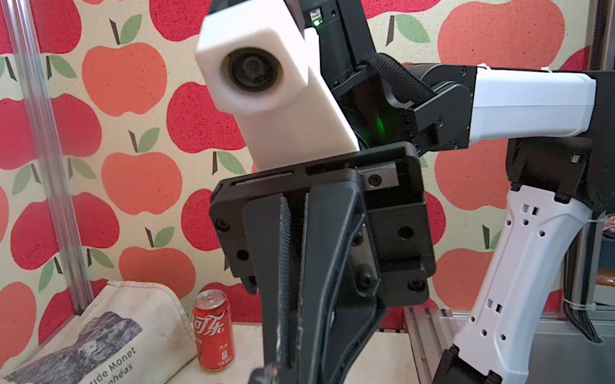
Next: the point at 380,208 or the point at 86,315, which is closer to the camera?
point at 380,208

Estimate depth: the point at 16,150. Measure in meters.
0.701

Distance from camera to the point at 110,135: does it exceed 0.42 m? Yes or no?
yes

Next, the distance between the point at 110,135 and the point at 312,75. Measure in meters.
0.735

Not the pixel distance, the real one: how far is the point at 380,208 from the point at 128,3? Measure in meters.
0.706

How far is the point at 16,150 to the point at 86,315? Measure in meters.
0.339

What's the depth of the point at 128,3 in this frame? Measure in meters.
0.670

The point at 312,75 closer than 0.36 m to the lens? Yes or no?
yes

